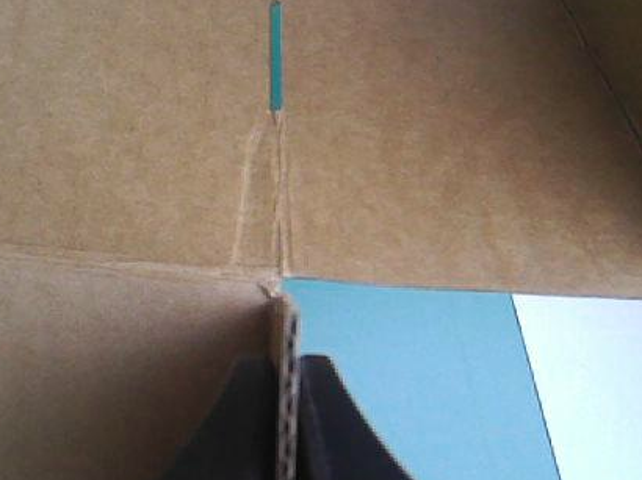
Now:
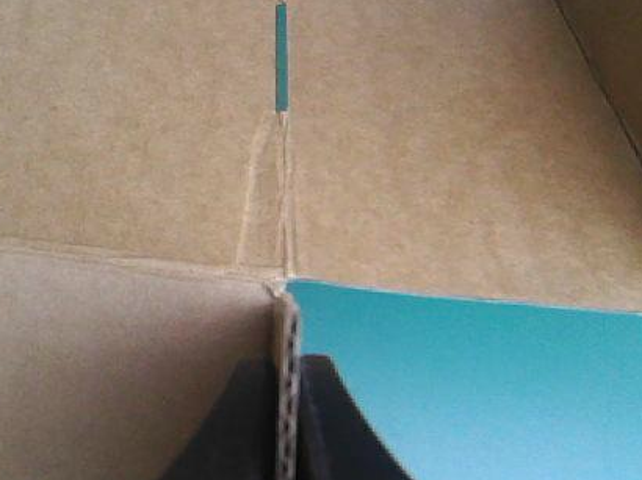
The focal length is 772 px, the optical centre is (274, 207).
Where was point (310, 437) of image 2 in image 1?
on the gripper
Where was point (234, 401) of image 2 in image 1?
on the gripper
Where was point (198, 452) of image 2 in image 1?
on the gripper
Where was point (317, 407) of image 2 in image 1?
on the gripper
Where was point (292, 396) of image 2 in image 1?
on the gripper
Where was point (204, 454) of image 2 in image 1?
on the gripper
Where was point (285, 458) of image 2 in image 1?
on the gripper
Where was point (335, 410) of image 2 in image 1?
on the gripper
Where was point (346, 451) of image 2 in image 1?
on the gripper
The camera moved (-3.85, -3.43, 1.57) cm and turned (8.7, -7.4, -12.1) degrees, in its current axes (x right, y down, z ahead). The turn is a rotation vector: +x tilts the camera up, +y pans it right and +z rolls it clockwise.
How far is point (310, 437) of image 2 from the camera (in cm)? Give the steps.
Match in image 1: it moves with the camera, so can't triangulate
Estimated depth ≈ 9.3 cm
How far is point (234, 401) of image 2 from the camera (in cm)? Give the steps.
Match in image 1: it moves with the camera, so can't triangulate
Estimated depth ≈ 10.1 cm
